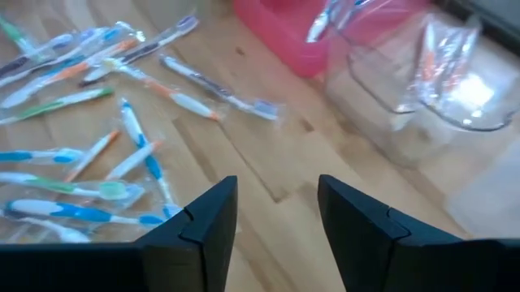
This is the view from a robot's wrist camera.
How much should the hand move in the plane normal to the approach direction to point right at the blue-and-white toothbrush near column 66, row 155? 22 cm to the left, 6 cm down.
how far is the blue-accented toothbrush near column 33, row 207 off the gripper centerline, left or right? 24 cm to the left.
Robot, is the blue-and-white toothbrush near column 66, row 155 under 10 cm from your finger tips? No.
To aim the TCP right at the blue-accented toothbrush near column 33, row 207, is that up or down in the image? Down.
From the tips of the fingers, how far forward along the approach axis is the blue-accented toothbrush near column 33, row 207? Approximately 13 cm.
